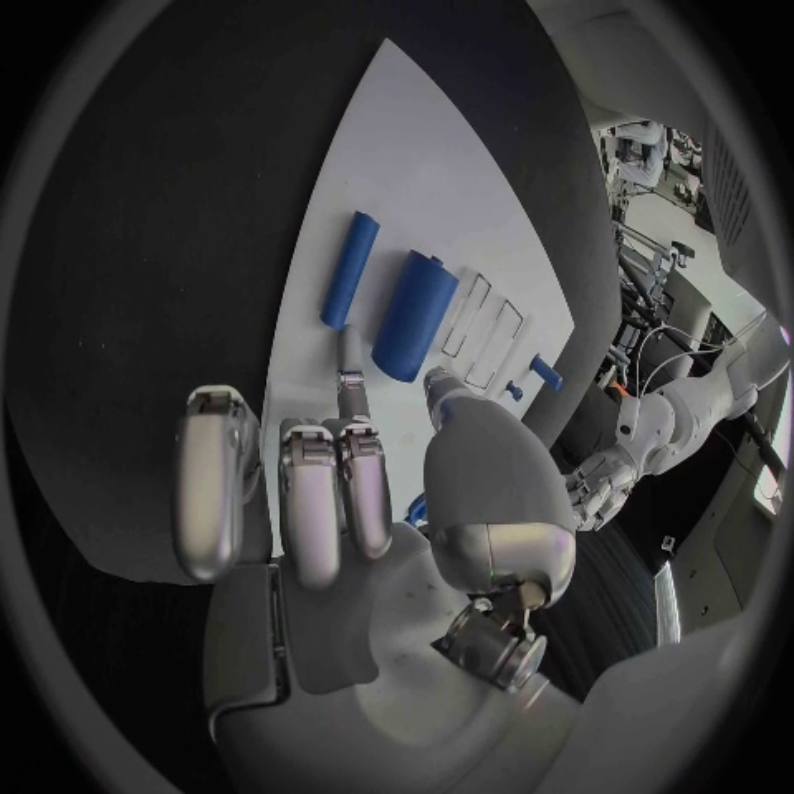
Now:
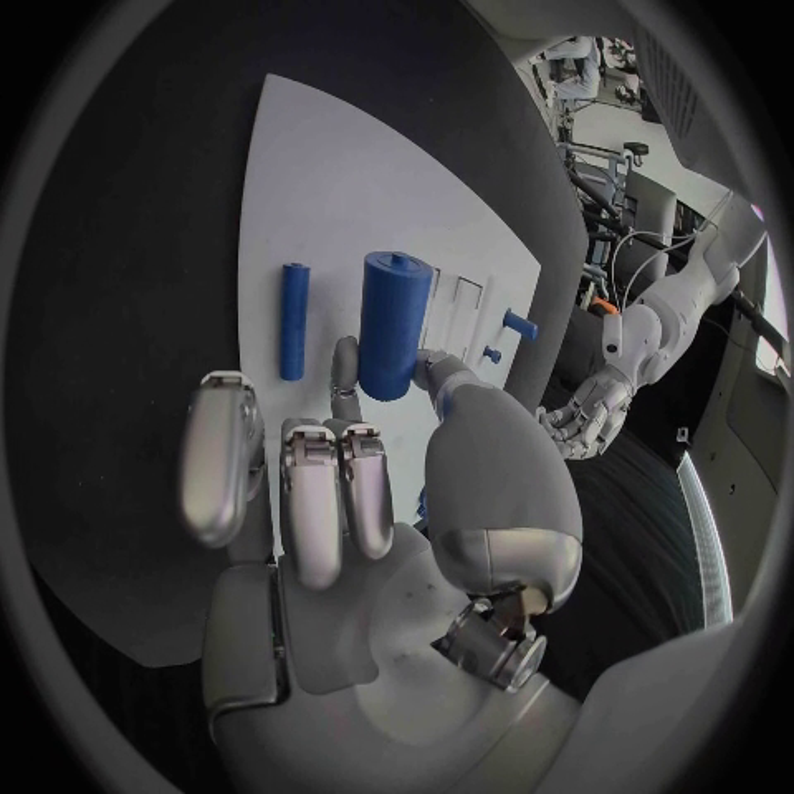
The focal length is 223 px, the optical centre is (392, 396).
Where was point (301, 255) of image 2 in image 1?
[374, 212]
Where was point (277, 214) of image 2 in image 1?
[361, 164]
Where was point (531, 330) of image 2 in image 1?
[556, 380]
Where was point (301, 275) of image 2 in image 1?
[371, 229]
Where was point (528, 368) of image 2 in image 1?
[540, 421]
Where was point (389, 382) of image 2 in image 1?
moved
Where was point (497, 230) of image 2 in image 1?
[545, 273]
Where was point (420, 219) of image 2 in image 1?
[484, 231]
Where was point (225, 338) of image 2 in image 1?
[277, 258]
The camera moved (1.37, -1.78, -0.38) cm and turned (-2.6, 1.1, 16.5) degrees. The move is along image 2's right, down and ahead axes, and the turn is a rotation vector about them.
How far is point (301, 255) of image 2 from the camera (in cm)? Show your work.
Same point in image 1: (374, 212)
Lens distortion: too large to triangulate
Depth ≈ 10.8 cm
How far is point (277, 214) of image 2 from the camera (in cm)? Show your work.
Same point in image 1: (361, 164)
Lens distortion: too large to triangulate
Depth ≈ 9.1 cm
